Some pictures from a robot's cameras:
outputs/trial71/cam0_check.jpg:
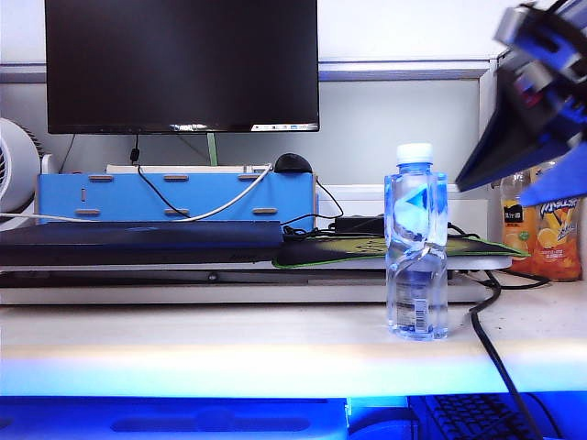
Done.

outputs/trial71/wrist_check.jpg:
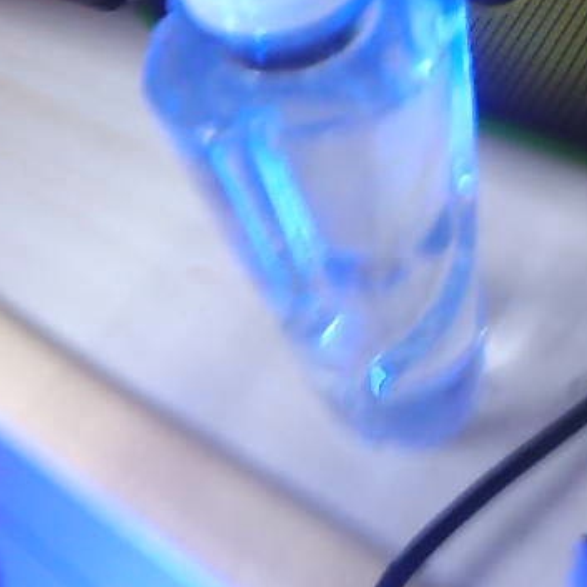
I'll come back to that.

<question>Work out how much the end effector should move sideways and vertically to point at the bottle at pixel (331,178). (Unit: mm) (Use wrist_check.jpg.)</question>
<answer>To aim the arm at the bottle at pixel (331,178), jog it 4 mm to the right and 26 mm up.</answer>
